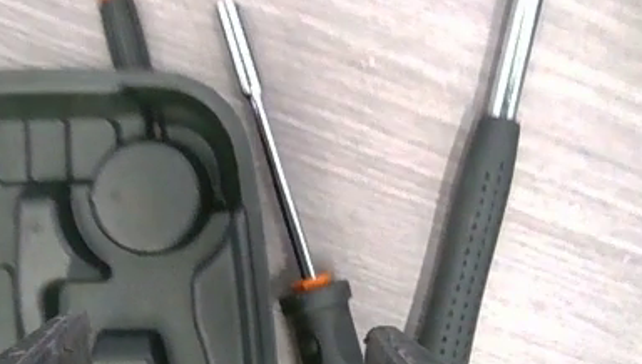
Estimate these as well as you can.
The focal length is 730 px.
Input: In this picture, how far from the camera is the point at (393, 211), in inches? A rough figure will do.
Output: Roughly 11in from the viewpoint.
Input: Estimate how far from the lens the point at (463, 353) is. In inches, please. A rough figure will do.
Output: 10in or so.
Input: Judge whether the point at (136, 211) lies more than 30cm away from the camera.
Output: No
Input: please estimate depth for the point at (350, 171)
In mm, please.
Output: Roughly 268mm from the viewpoint.
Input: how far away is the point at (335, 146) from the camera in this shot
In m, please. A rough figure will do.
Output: I'd estimate 0.27m.
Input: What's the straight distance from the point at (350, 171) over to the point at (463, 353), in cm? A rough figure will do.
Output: Around 8cm, point to point.
